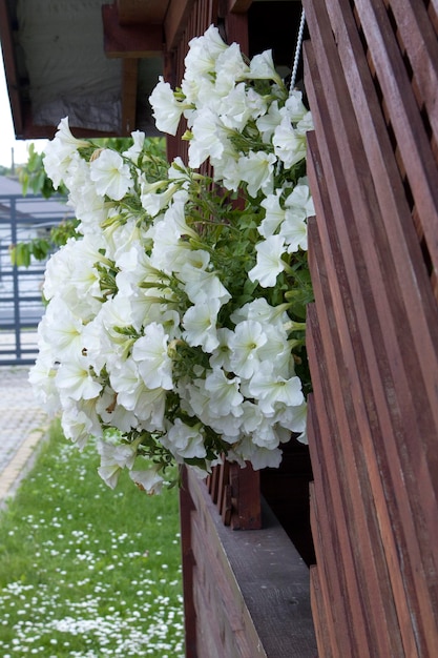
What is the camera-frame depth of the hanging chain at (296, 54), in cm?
159.4
